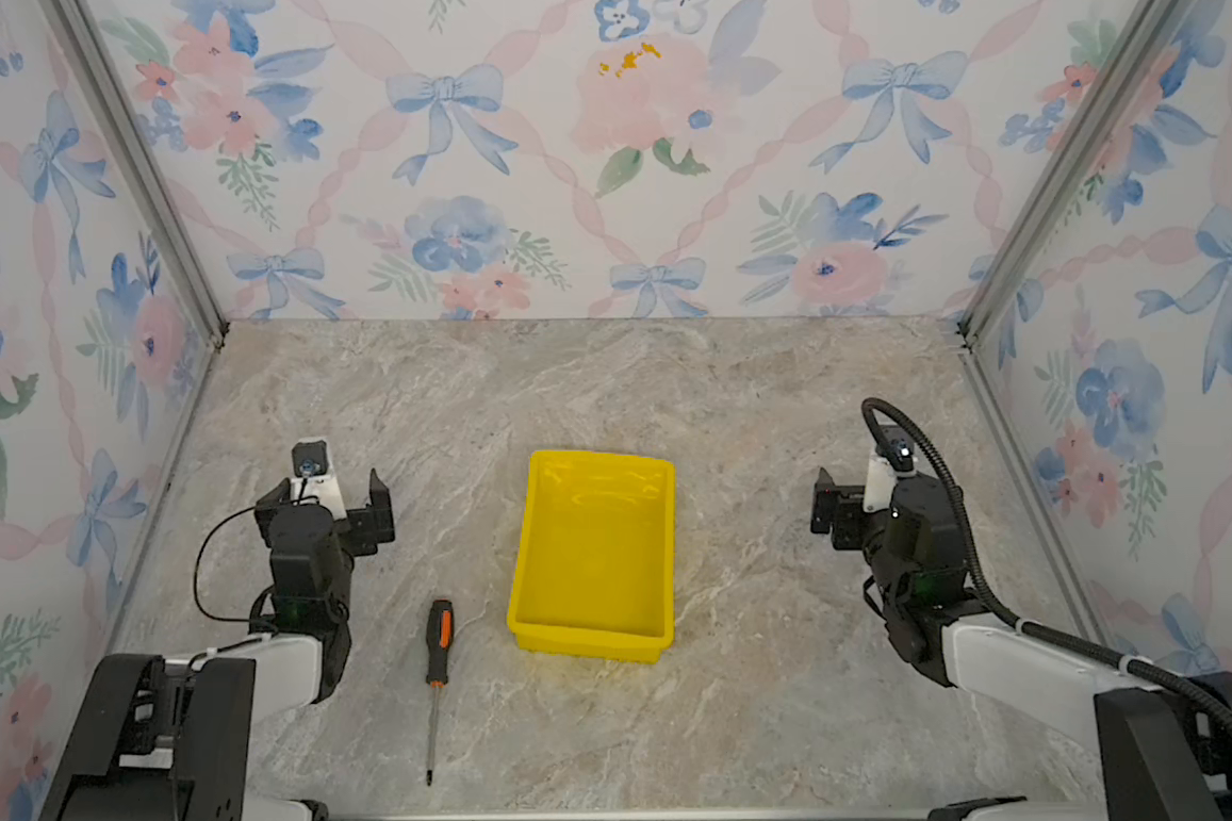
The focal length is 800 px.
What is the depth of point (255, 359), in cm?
119.5
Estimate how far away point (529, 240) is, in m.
1.147
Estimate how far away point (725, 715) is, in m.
0.862
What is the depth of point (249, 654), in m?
0.569
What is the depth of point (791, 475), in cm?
105.9
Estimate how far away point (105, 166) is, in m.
0.980
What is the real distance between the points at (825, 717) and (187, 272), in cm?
102.2
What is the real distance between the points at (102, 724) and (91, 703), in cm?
1.7
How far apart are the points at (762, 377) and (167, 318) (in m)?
0.873
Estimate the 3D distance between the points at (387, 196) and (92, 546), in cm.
57.5
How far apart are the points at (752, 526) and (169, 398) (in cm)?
83.4
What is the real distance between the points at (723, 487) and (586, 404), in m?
0.225
